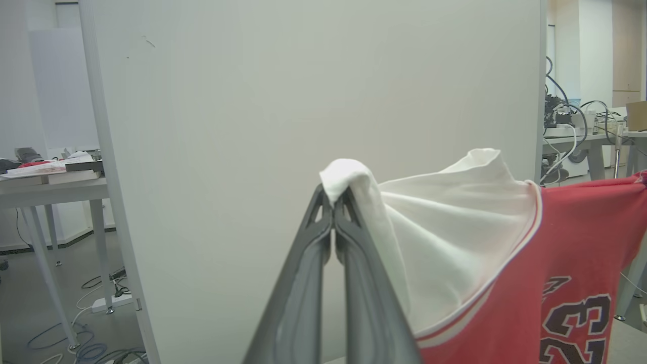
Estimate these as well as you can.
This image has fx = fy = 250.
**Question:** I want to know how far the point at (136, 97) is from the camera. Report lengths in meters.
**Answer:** 0.317 meters

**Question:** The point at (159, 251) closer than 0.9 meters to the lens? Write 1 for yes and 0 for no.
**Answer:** 1

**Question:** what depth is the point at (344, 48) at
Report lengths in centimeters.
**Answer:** 38.7 centimeters

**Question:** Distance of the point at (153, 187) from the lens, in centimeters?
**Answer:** 34.6 centimeters

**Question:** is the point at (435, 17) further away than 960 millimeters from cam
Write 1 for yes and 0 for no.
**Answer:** 0

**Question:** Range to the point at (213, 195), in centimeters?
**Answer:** 38.8 centimeters

